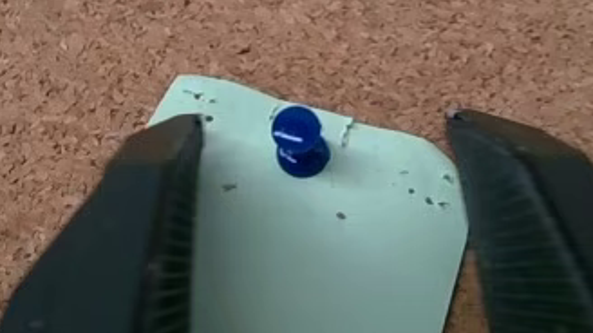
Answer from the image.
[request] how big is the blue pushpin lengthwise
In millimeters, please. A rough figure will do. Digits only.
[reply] 11
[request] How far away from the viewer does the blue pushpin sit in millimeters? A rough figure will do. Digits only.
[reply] 106
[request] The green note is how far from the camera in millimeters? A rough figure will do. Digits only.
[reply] 95
